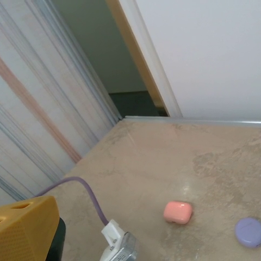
tip-to-purple round case at [250, 232] offset: 14.5 centimetres right, 24.5 centimetres down, 17.5 centimetres forward
the coral case at [178, 211] ahead of fingertips along the gripper's pointing direction: 25.1 centimetres
the coral case at [178, 211] in-plane fingertip correction: 2.9 centimetres right, 28.0 centimetres down
